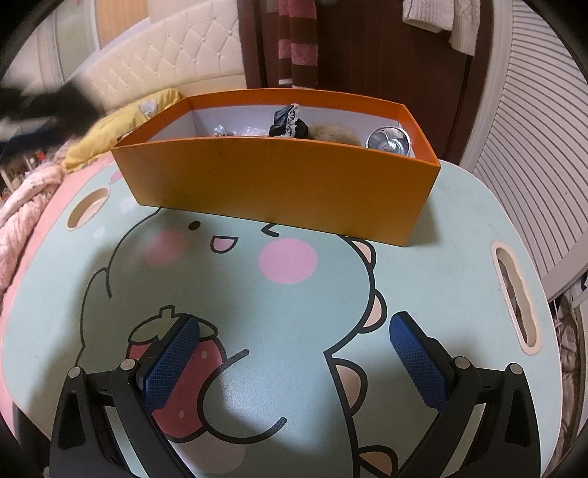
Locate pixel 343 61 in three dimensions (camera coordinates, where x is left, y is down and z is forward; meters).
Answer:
(-0.153, -0.583, 0.509)

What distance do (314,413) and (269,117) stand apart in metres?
0.25

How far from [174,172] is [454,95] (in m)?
0.82

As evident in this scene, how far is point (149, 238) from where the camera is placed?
0.16 m

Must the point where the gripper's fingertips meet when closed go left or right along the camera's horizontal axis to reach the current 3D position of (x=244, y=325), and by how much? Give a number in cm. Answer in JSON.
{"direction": "left", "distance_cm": 2.8}

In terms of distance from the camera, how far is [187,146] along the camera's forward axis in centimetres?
12.2

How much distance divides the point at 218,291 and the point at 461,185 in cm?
25.9

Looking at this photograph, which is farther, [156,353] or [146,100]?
[146,100]

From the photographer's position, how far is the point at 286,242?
0.15 meters

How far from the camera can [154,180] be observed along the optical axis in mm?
154

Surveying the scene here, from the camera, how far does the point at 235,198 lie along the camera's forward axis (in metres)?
0.15

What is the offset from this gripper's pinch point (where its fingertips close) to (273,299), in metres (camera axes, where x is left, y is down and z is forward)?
(0.013, -0.008, -0.003)

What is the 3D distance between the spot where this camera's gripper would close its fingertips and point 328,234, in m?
0.06

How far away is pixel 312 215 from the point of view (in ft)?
0.48

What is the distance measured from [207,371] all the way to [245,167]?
0.12m

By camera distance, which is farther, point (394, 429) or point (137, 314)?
point (137, 314)

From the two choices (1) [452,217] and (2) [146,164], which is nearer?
(2) [146,164]

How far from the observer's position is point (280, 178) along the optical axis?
0.415 feet

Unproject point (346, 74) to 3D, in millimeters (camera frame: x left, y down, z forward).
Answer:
(-167, -554, 546)

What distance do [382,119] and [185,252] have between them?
0.21m

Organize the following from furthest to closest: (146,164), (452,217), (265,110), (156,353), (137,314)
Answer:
(265,110) → (452,217) → (146,164) → (137,314) → (156,353)

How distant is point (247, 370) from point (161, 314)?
6.5 cm

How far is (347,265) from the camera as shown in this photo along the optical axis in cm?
13.9

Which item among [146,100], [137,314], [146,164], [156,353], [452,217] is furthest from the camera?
[146,100]

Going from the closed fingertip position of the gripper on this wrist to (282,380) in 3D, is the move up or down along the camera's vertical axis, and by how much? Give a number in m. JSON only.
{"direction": "down", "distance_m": 0.028}

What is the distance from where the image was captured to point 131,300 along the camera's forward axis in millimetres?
123

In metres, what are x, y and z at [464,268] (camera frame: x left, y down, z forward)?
(-0.126, 0.014, 0.133)
